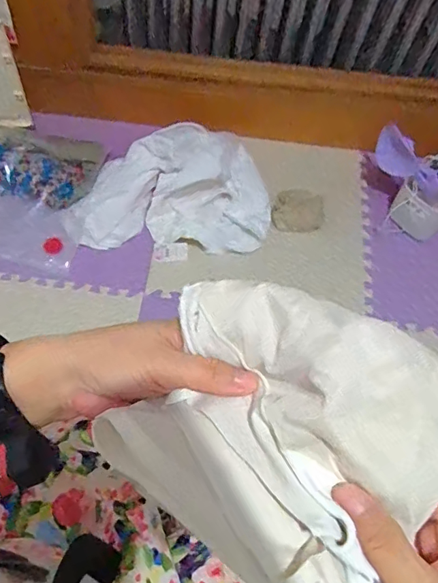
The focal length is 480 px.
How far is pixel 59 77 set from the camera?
1.34 metres

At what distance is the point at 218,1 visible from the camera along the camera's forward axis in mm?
1359

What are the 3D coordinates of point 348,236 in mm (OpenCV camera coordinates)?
(369, -153, 1442)

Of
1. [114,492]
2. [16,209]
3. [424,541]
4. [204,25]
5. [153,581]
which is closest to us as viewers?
[424,541]

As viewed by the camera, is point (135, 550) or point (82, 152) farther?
point (82, 152)

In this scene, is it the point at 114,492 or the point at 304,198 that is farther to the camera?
the point at 304,198

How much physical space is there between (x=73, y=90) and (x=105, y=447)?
1.36 metres

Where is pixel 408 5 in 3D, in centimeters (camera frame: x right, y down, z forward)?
(45.5, -69.1, 128.6)

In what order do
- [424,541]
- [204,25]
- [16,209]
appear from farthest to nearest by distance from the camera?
[204,25], [16,209], [424,541]

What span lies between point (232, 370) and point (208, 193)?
108.8 centimetres

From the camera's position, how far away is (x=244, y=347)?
27.8cm

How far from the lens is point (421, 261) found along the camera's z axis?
4.457 ft

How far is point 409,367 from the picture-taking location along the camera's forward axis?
245 mm

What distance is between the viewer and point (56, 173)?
1.25 m

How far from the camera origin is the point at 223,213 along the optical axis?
133.8 cm

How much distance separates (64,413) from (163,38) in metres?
1.42

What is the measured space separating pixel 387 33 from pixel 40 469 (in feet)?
4.66

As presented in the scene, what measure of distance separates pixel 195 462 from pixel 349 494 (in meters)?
0.08

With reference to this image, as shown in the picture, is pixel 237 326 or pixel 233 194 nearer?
pixel 237 326

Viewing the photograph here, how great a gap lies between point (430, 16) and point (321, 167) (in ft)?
1.39

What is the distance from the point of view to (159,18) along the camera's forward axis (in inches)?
55.58

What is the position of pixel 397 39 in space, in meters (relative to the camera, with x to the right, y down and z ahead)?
(0.454, -0.645, 1.353)

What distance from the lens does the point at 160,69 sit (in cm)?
138.3
